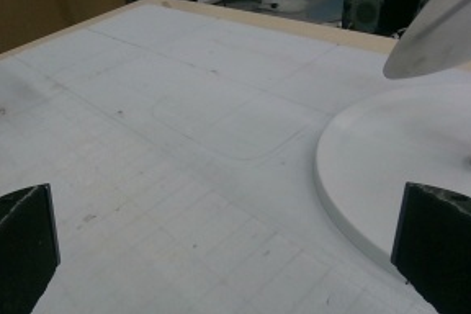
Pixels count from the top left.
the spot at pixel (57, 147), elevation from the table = 0.0 inches
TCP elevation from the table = 3.9 inches
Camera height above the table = 7.1 inches
